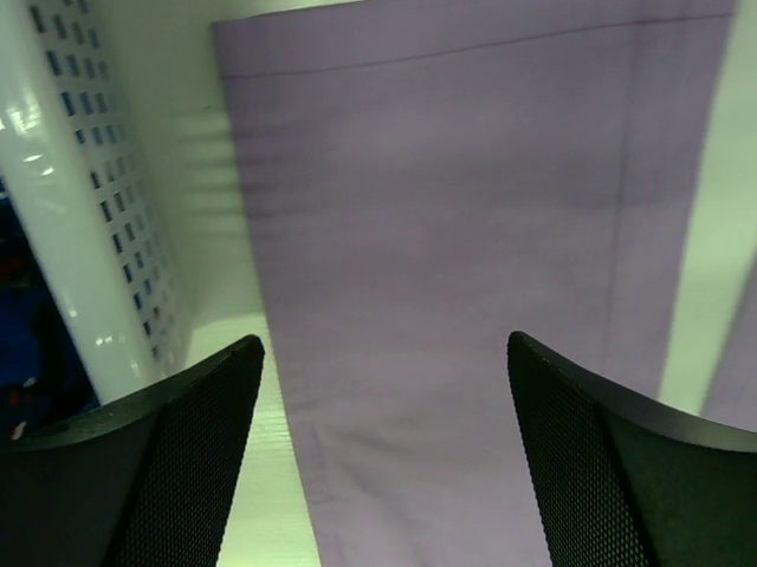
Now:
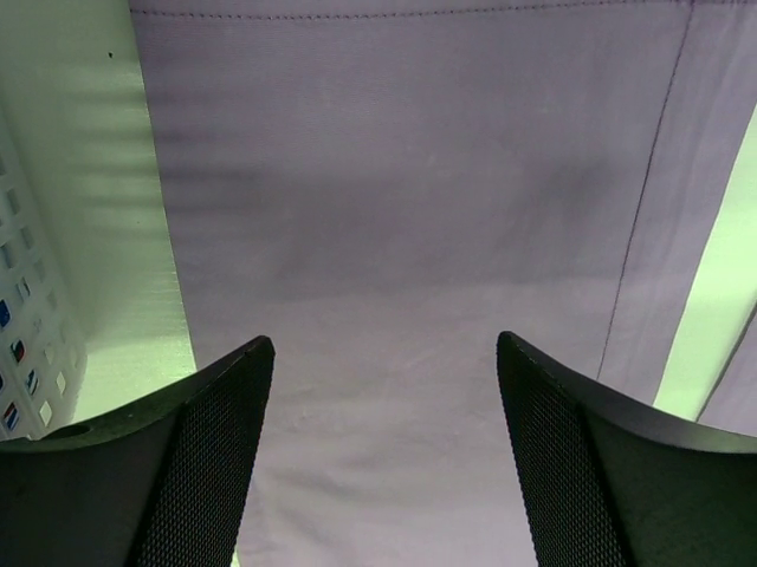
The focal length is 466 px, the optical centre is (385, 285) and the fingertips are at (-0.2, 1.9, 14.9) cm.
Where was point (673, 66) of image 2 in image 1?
[629, 75]
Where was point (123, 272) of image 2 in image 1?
[218, 265]
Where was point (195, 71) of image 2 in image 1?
[267, 114]
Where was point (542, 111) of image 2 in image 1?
[525, 121]
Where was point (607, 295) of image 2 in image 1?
[603, 270]
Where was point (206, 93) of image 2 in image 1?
[277, 129]
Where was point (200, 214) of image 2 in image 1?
[272, 218]
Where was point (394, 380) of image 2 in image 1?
[430, 349]
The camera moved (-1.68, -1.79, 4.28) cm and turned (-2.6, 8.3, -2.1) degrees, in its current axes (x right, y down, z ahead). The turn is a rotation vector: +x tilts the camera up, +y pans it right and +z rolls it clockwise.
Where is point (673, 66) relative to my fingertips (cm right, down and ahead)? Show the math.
Match in image 1: (629, 75)
Lens distortion: small
With the camera's turn undone = (629, 75) rotated by (2.6, -8.3, 2.1) degrees = (560, 71)
Shift in x = 560 - 673 = -113 px
Pixels from centre = 560 - 385 = 175 px
Depth = (focal length * move right - pixels from centre * move ahead) / shift = (466 * (-1.68) - 175 * 4.28) / (-113) = (-782.88 - 749) / (-113) = -1531.88 / (-113) = 13.6 cm
Right of the camera: about 8.6 cm
Down from the camera: about -6.5 cm
Offset = (right, down, depth) - fingertips = (8.6, -6.5, 13.6) - (-0.2, 1.9, 14.9) = (8.8, -8.4, -1.3) cm
Between the fingers? no
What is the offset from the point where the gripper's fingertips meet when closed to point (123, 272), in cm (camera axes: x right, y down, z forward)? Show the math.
Match in image 1: (218, 265)
Lens distortion: small
With the camera's turn undone = (218, 265) rotated by (2.6, -8.3, 2.1) degrees = (138, 234)
Shift in y = 234 - 272 = -38 px
Pixels from centre = 234 - 285 = -51 px
Depth = (focal length * move down - pixels from centre * move ahead) / shift = (466 * (-1.79) - (-51) * 4.28) / (-38) = (-834.14 - (-218.28)) / (-38) = -615.86 / (-38) = 16.2 cm
Right of the camera = (x - centre x) * depth / focal length = (123 - 385) * 16.2 / 466 = -9.1 cm
Down from the camera = (y - centre y) * depth / focal length = (272 - 285) * 16.2 / 466 = -0.5 cm
Offset = (right, down, depth) - fingertips = (-9.1, -0.5, 16.2) - (-0.2, 1.9, 14.9) = (-8.9, -2.4, 1.3) cm
Between the fingers? no
